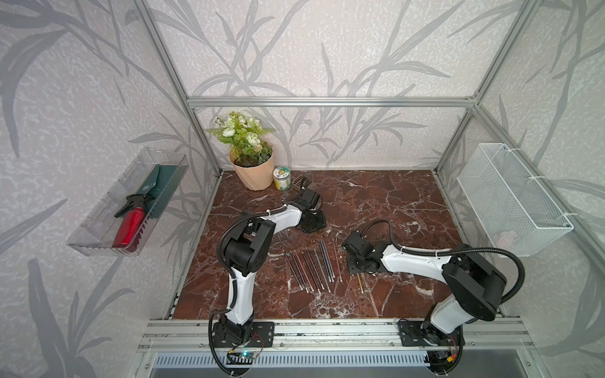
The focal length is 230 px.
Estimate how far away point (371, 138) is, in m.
1.14
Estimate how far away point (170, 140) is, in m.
0.90
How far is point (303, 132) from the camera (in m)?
1.10
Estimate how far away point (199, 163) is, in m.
1.10
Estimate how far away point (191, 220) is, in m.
1.04
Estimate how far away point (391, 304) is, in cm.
81.8
